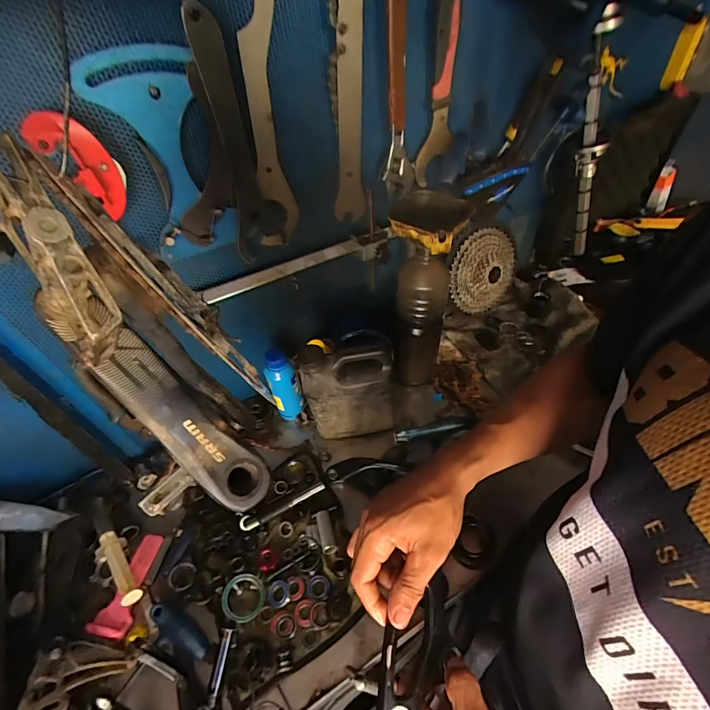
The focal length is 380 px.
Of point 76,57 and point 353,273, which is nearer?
point 76,57

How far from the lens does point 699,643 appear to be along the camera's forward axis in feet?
0.632

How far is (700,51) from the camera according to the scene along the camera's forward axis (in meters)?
0.414

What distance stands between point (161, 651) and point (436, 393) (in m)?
0.520

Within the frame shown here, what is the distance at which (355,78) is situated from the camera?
1.545 ft

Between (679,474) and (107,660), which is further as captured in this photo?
(107,660)

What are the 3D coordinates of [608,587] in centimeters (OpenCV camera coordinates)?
(16.8, 15.5, 24.5)

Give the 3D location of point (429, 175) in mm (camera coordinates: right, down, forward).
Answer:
(117, -279, 598)

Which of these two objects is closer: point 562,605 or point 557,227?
point 562,605

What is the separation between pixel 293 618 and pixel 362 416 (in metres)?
0.274

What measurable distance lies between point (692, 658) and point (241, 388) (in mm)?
610

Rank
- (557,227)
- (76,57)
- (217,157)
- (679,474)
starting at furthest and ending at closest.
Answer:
(557,227) → (217,157) → (76,57) → (679,474)

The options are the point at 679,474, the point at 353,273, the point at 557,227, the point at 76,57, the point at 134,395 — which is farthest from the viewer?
the point at 557,227

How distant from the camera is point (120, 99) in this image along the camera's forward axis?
1.165ft

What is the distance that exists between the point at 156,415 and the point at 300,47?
0.407 m

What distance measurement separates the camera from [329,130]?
1.564 ft

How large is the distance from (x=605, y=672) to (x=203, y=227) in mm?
540

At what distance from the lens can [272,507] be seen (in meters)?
0.556

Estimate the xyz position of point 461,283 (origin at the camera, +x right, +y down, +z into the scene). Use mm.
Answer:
(205, -138, 731)

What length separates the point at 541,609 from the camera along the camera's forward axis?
11.99 inches

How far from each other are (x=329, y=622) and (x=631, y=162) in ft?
3.283

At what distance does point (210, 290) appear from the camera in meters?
0.496

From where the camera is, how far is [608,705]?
24.5 cm
